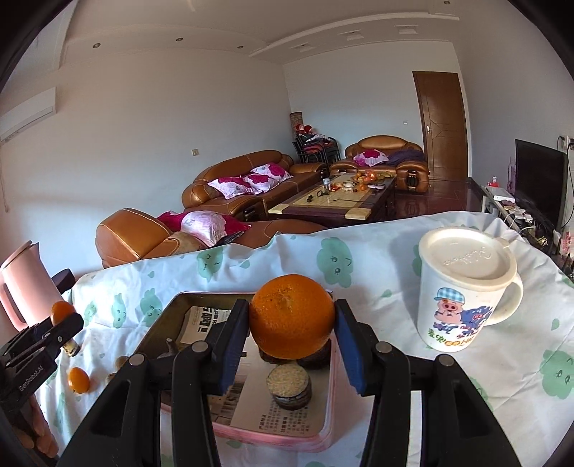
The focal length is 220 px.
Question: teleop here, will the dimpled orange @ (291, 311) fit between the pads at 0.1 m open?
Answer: yep

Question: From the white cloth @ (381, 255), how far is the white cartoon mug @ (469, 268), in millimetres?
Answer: 125 mm

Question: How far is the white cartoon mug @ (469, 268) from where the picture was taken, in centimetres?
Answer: 13.3 cm

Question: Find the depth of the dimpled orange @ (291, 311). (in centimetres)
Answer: 10.2 cm

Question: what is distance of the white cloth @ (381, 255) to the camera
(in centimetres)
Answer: 25.4 cm

